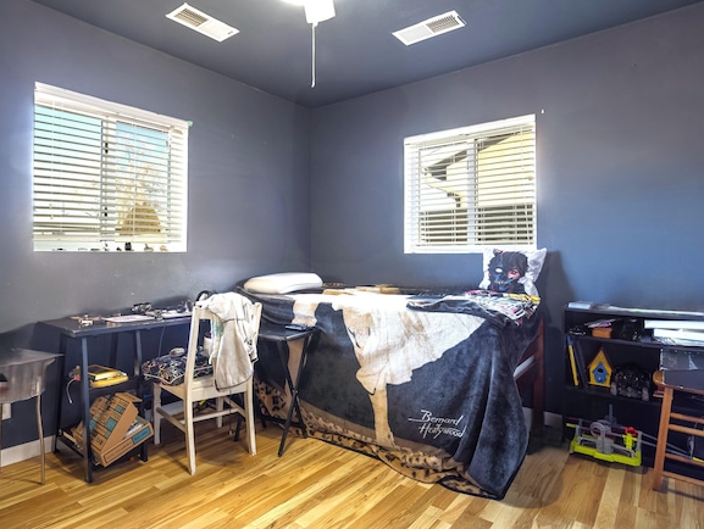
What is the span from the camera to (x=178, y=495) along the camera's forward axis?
2.14 meters

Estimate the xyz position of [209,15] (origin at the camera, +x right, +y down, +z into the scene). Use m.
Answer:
(-0.86, -1.50, 2.67)

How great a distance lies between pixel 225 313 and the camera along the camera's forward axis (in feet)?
7.84

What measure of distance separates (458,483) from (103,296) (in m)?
2.42

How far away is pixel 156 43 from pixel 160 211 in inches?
45.0

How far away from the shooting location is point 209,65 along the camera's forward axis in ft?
11.0

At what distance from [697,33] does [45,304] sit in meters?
4.13

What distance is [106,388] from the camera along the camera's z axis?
2.89m

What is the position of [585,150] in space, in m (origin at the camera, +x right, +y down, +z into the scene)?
(1.54, -0.75, 2.83)

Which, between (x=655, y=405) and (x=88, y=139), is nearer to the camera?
(x=655, y=405)

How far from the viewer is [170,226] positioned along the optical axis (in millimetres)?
3294

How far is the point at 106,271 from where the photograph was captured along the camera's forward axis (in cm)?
289

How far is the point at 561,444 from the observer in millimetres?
2646

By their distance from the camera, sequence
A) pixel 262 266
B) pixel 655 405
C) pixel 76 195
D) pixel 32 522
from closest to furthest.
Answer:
1. pixel 32 522
2. pixel 655 405
3. pixel 76 195
4. pixel 262 266

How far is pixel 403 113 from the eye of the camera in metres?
3.70

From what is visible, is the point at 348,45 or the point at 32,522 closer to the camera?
the point at 32,522

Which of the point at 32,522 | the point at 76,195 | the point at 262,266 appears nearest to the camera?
the point at 32,522

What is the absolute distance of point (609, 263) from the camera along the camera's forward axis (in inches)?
108

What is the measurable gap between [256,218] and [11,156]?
1697mm

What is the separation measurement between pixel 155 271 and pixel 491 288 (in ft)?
7.71

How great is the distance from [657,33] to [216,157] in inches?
122

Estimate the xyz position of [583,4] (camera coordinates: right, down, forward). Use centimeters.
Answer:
(133, -149, 247)
